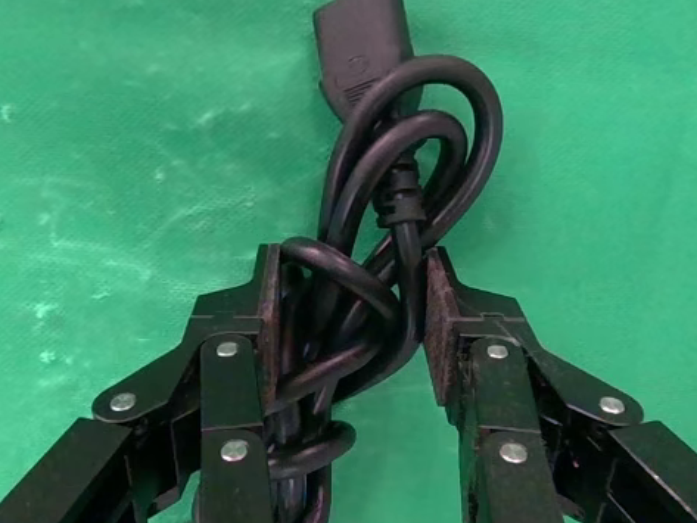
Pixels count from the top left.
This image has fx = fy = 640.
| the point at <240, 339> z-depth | 12 cm. |
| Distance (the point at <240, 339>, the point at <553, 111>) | 11 cm. |
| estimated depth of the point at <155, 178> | 18 cm. |
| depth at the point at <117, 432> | 10 cm. |
